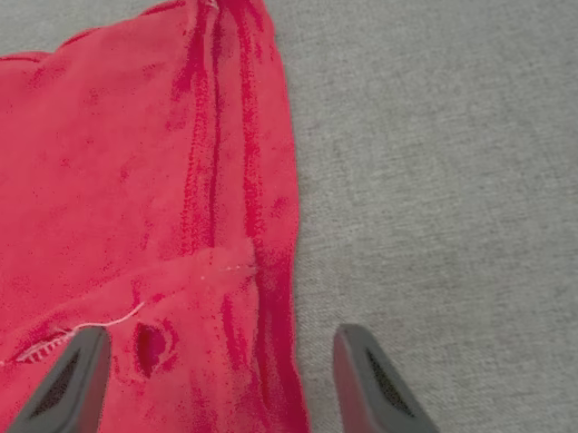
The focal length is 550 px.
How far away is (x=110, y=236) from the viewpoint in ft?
0.594

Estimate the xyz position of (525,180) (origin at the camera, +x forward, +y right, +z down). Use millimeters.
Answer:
(178, 70, -10)

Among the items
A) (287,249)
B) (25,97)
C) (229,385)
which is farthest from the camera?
(25,97)

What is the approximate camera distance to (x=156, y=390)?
14.3 cm

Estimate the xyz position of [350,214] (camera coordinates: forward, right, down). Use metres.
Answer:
(0.180, 0.019, 0.000)

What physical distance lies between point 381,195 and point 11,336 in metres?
0.126

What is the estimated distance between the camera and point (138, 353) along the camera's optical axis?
0.148m

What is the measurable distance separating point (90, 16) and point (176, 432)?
0.222m

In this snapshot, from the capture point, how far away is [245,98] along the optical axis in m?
0.208

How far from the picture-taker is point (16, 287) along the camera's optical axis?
0.573 feet

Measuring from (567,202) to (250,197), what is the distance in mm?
94

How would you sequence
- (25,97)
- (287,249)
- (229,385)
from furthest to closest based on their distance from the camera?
(25,97), (287,249), (229,385)

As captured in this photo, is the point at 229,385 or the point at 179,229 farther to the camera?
the point at 179,229

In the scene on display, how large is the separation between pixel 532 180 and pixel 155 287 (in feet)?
0.387

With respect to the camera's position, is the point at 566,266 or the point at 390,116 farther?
the point at 390,116

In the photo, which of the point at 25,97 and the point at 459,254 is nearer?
the point at 459,254

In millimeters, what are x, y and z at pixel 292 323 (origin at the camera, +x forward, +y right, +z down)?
(160, 1, 31)

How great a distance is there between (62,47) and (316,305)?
160mm

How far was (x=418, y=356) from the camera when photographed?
15.4cm

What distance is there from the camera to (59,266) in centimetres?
17.6

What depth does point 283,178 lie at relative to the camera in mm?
187

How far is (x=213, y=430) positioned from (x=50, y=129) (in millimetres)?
139

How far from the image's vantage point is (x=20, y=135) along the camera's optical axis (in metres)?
0.212
